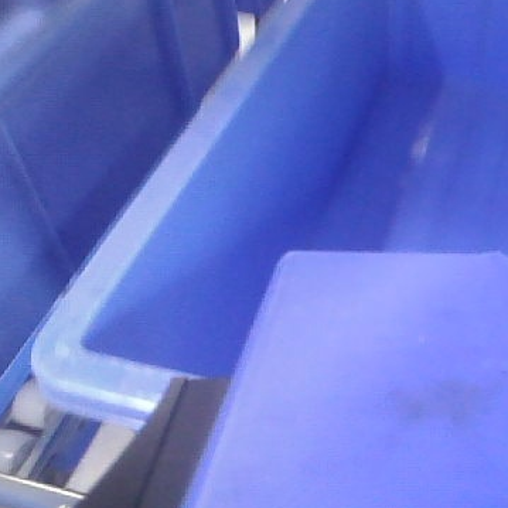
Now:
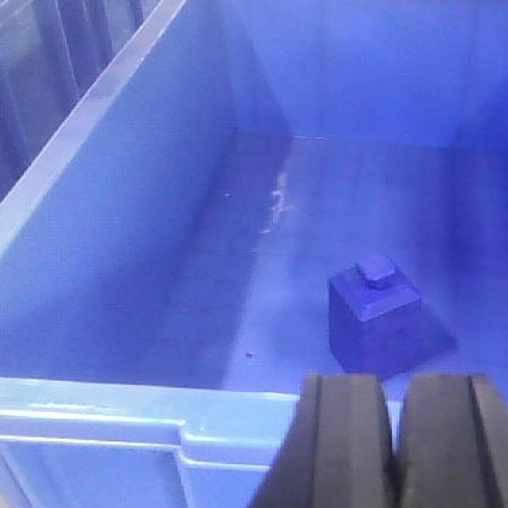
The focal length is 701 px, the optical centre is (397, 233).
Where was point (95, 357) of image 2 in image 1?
[236, 312]
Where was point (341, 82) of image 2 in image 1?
[505, 26]
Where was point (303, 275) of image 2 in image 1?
[442, 239]
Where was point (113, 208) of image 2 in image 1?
[264, 166]
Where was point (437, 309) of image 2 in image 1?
out of view
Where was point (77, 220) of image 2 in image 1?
[229, 182]
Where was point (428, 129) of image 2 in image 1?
out of view
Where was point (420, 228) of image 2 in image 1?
out of view
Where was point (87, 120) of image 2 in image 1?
[246, 77]
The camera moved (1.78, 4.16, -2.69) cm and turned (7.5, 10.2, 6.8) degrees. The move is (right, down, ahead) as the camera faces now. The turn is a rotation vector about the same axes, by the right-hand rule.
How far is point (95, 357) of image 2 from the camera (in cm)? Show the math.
In image 1: (236, 312)
Lens distortion: small
With the camera's turn undone = (236, 312) rotated by (-7.5, -10.2, -6.8) degrees = (109, 443)
Shift in y = 443 - 357 = 86 px
Pixels from centre = 443 - 233 = 210 px
Depth = (focal length * move down - pixels from centre * move ahead) / shift = (701 * 4.16 - 210 * (-2.69)) / 86 = (2916.16 - (-564.9)) / 86 = 3481.06 / 86 = 40.5 cm
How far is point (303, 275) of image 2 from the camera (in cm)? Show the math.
In image 1: (442, 239)
Lens distortion: small
With the camera's turn undone = (442, 239) rotated by (-7.5, -10.2, -6.8) degrees = (323, 334)
Shift in y = 334 - 275 = 59 px
Pixels from centre = 334 - 233 = 101 px
Depth = (focal length * move down - pixels from centre * move ahead) / shift = (701 * 4.16 - 101 * (-2.69)) / 59 = (2916.16 - (-271.69)) / 59 = 3187.85 / 59 = 54.0 cm
